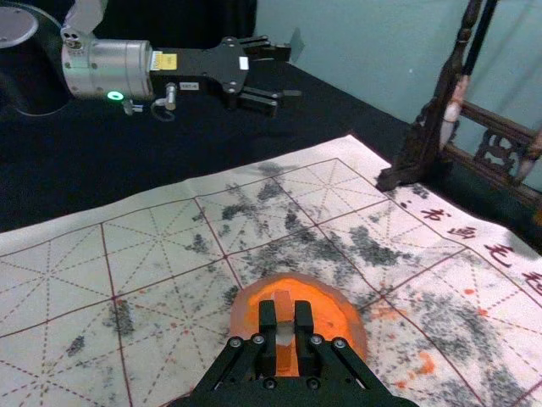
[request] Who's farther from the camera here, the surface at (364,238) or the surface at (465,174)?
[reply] The surface at (465,174).
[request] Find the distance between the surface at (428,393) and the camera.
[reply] 21cm.
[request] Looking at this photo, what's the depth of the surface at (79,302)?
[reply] 27cm.
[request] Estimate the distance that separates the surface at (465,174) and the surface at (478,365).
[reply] 25cm.
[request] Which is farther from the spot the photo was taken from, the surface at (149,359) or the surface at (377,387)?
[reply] The surface at (149,359).
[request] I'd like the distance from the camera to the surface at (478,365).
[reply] 22cm.
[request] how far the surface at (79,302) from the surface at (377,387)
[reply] 24cm.
